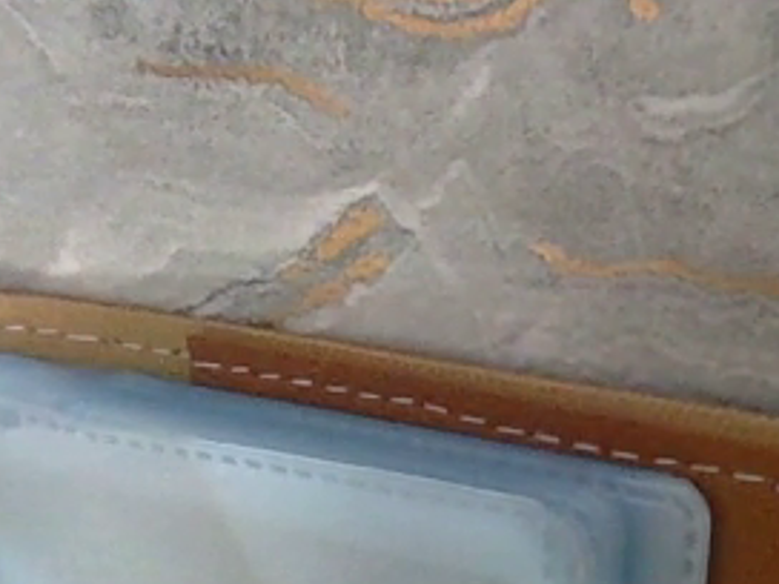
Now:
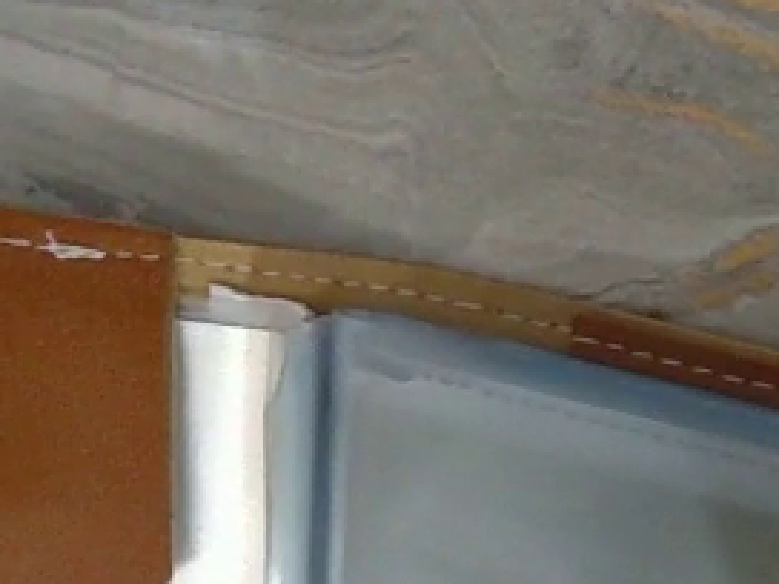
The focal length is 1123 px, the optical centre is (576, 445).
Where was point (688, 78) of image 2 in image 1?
[239, 30]
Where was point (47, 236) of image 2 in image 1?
out of view
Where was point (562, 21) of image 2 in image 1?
out of view
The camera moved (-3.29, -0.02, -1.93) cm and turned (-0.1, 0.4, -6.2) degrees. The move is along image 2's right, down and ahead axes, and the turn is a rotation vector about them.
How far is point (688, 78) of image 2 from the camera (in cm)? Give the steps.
In image 1: (239, 30)
Lens distortion: small
With the camera's turn undone = (239, 30) rotated by (0.1, -0.4, 6.2) degrees = (277, -8)
Shift in x = 277 - 688 = -411 px
Pixels from centre = 277 - 576 = -299 px
Depth = (focal length * move right - pixels from centre * move ahead) / shift = (1123 * (-3.29) - (-299) * (-1.93)) / (-411) = (-3694.67 - 577.07) / (-411) = -4271.74 / (-411) = 10.4 cm
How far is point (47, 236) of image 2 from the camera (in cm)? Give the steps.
In image 1: out of view, so can't triangulate
Estimated depth: about 11.8 cm
